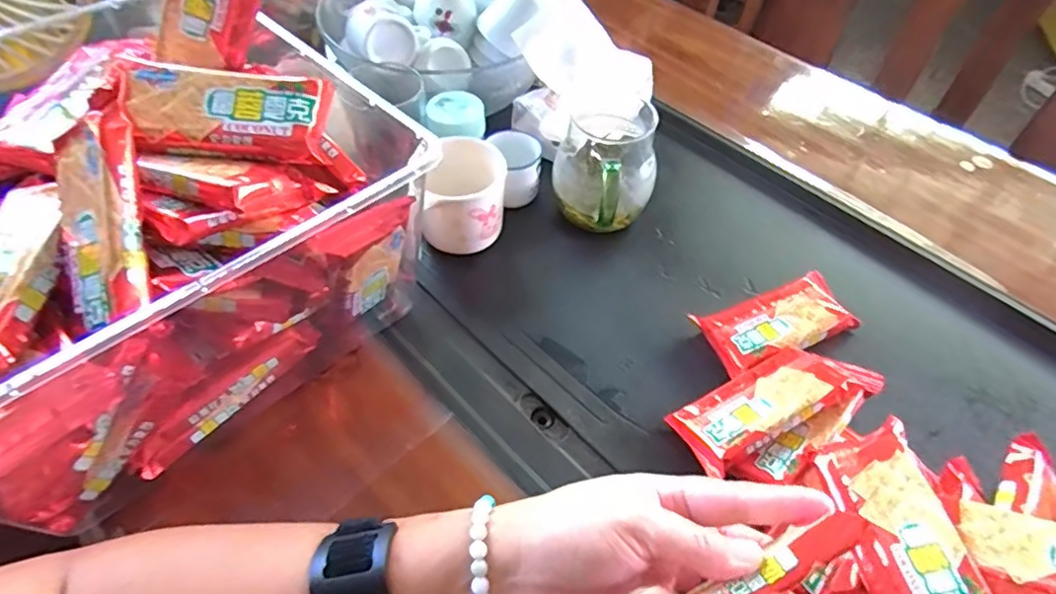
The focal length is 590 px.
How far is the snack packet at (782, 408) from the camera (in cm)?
39.6
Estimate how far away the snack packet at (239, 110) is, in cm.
34.1
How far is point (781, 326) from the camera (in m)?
0.444
